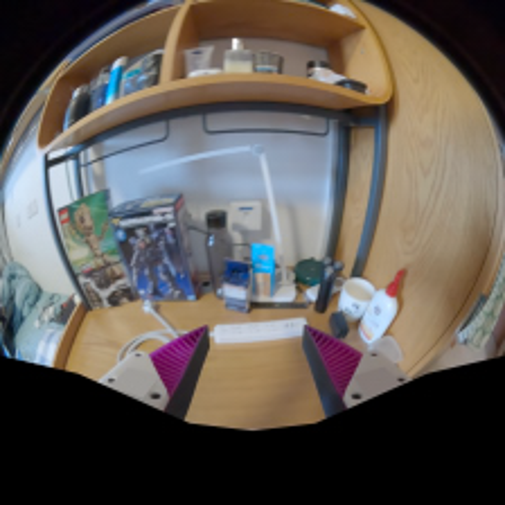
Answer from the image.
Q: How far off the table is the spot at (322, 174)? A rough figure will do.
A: 32 cm
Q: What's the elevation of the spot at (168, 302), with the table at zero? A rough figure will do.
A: 0 cm
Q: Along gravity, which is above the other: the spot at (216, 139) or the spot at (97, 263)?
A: the spot at (216, 139)
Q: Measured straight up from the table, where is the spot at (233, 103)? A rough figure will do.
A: 51 cm
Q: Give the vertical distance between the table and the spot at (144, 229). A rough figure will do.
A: 25 cm
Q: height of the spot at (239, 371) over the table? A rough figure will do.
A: 0 cm
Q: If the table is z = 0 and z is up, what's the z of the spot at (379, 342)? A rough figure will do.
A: 3 cm
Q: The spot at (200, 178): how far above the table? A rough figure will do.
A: 32 cm
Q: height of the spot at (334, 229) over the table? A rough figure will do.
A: 15 cm
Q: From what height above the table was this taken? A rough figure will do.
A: 41 cm
